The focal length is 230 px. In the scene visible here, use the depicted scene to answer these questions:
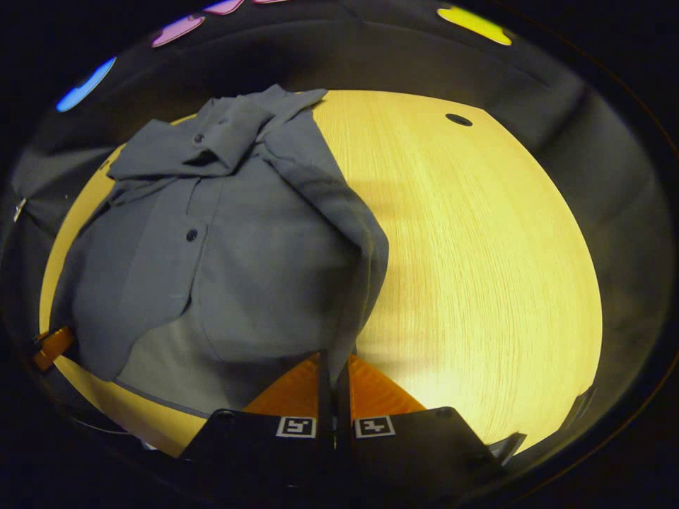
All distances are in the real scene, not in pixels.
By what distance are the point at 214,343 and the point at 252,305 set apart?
0.05 meters

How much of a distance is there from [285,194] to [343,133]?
0.16 m

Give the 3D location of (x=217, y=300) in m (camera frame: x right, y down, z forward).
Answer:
(-0.098, 0.041, 0.159)

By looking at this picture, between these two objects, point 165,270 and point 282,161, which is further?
point 282,161

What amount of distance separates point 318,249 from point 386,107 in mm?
368

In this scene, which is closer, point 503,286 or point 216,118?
point 503,286

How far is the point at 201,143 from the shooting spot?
8.12 inches

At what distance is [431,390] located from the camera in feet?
0.43

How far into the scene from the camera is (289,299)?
6.28 inches

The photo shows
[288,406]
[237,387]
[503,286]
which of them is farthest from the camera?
[503,286]

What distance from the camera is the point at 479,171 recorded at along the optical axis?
245 millimetres

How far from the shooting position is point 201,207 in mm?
213

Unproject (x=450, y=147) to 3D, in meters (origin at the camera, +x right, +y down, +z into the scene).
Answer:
(0.166, -0.179, 0.271)

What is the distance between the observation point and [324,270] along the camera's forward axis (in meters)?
0.17

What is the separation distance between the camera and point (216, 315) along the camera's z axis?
15.3 centimetres

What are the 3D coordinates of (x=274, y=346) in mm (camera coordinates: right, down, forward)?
(-45, 73, 142)

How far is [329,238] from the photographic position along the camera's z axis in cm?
18.4

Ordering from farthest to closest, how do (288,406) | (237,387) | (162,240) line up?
(162,240) → (237,387) → (288,406)

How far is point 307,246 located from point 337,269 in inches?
1.34

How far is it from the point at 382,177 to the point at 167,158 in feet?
0.93

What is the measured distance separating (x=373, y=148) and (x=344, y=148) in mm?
38

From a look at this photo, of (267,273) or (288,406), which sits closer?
(288,406)

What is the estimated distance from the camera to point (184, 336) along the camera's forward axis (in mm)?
139
